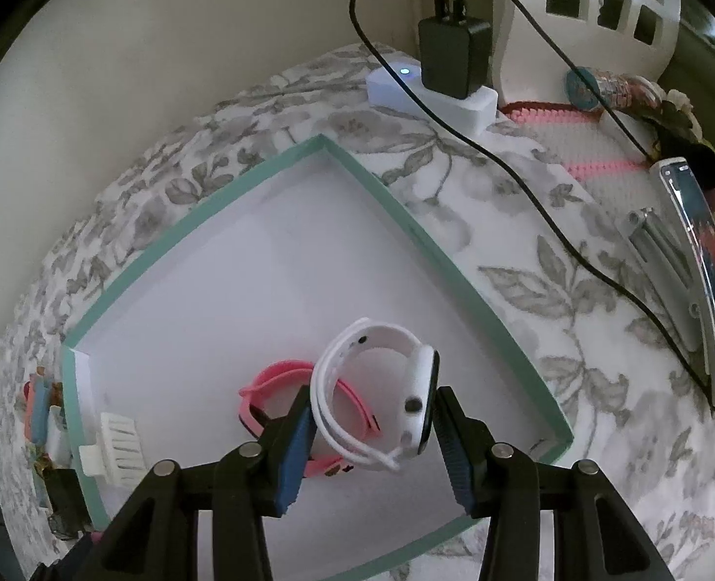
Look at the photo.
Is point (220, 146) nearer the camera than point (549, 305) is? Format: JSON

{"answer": false}

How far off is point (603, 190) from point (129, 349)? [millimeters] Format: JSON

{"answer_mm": 400}

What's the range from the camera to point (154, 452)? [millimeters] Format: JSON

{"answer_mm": 145}

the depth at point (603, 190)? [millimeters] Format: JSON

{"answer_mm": 176}

